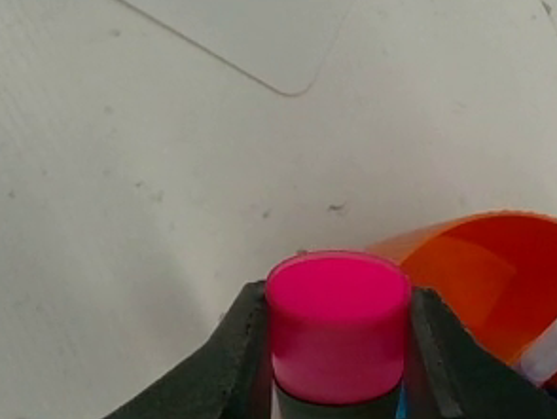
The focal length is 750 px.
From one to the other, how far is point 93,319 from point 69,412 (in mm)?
38

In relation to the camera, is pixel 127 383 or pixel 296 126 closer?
pixel 127 383

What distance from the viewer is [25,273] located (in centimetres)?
31.2

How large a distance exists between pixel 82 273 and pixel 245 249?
0.07 metres

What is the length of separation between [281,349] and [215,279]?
7.65 inches

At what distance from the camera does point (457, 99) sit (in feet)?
1.24

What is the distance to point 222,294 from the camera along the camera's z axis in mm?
333

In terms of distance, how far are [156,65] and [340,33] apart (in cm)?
9.1

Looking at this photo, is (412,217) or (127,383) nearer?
(127,383)

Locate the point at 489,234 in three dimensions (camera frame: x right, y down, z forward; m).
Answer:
(0.088, 0.010, 0.302)

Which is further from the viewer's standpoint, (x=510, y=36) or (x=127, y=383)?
(x=510, y=36)

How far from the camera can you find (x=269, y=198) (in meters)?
0.34

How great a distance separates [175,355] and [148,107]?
0.356 feet

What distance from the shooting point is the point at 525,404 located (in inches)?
3.30

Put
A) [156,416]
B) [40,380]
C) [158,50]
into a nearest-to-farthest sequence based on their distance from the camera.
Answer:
[156,416] < [40,380] < [158,50]

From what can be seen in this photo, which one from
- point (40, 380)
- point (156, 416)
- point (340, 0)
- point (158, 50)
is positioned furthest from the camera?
point (340, 0)

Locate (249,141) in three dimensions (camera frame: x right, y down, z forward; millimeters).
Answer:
(-13, -31, 345)

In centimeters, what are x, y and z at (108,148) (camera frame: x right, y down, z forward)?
(-7.2, -2.6, 32.7)

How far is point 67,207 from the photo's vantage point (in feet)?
1.05

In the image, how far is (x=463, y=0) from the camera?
0.39 meters

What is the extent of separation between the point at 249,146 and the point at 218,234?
4.2 cm

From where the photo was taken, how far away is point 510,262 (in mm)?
335

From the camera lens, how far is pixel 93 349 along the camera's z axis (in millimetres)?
316
